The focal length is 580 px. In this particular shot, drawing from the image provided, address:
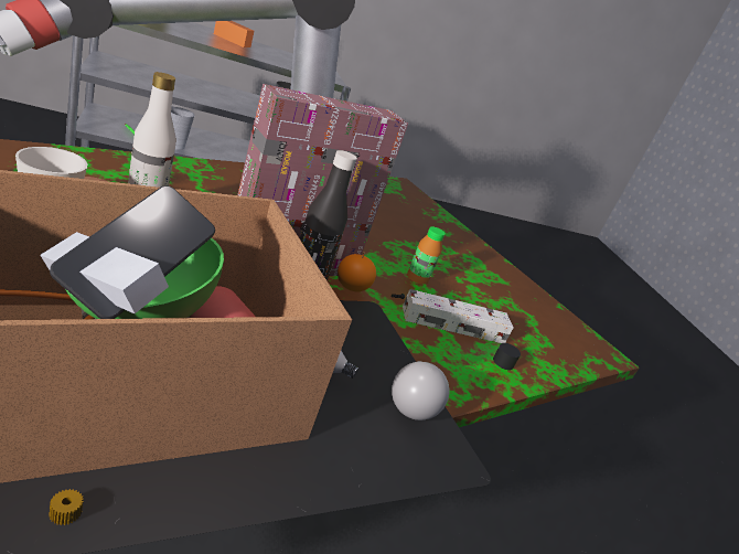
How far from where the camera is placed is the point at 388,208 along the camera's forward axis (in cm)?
135.2

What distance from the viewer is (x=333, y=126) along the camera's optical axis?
82.8 cm

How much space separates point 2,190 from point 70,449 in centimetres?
28.6

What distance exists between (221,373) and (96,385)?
10.3 centimetres

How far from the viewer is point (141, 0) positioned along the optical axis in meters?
0.930

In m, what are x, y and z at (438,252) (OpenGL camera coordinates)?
(0.126, 0.045, -1.044)

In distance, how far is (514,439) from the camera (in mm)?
1730

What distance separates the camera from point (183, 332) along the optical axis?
0.500 m

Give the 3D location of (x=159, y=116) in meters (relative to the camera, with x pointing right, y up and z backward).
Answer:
(-0.314, 0.240, -0.879)

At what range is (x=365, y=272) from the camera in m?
0.938

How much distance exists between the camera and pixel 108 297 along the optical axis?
54.4 centimetres

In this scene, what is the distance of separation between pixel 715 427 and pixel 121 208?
2300 mm

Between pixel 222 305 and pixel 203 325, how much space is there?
0.504 feet

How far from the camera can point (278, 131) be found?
79.3 cm

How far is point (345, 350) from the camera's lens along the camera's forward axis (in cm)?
82.2

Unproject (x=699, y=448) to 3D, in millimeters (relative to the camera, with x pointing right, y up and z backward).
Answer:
(1185, -616, -2006)
